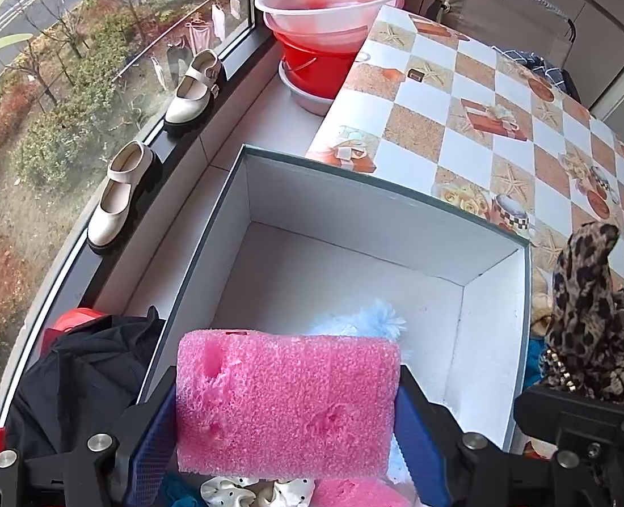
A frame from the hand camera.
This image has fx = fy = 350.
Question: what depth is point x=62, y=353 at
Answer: Around 36.8 centimeters

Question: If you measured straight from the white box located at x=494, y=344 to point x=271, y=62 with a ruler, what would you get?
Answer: Around 111.3 centimeters

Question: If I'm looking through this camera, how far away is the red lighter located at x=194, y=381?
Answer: I don't see any red lighter in this image.

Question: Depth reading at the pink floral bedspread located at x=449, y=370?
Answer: The camera can't see the pink floral bedspread from here.

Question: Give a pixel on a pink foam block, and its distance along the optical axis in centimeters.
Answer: x=287, y=404, 9.6 centimeters

